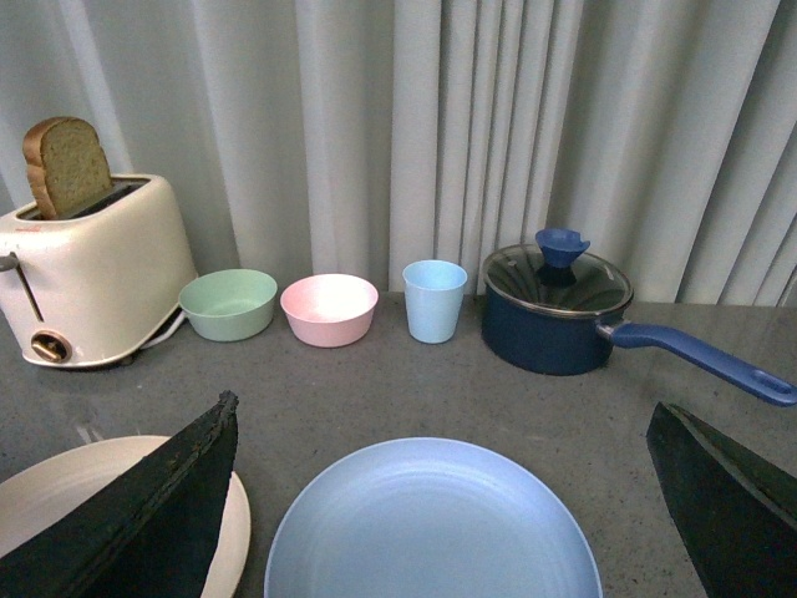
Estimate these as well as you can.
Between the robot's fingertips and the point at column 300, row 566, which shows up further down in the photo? the point at column 300, row 566
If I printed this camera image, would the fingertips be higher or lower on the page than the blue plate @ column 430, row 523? higher
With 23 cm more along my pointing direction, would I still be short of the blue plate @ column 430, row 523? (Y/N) N
